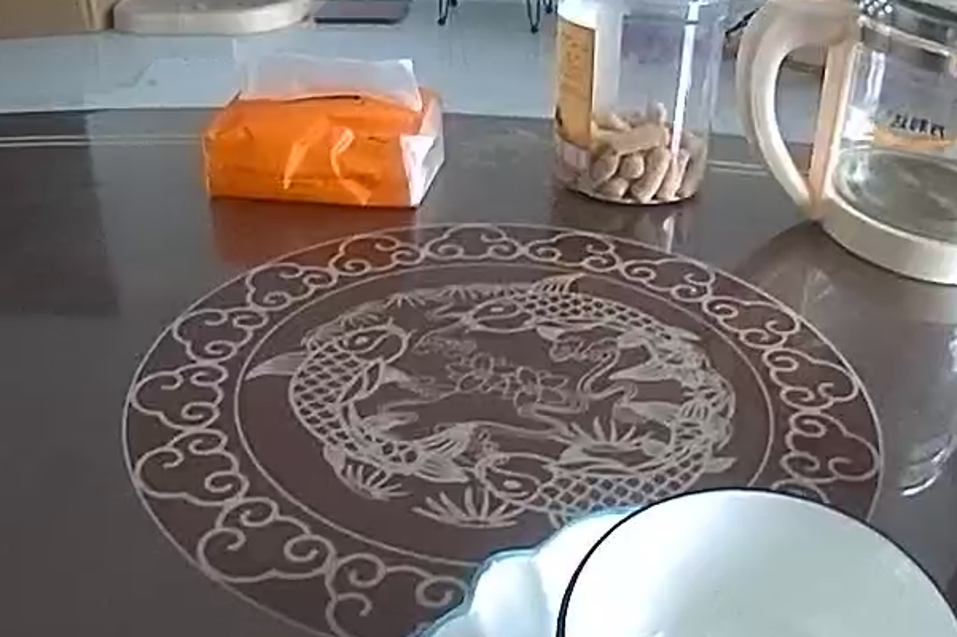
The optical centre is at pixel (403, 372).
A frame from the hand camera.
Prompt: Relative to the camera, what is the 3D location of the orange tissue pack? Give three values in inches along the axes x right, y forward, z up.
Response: (-3.1, 23.6, 6.4)

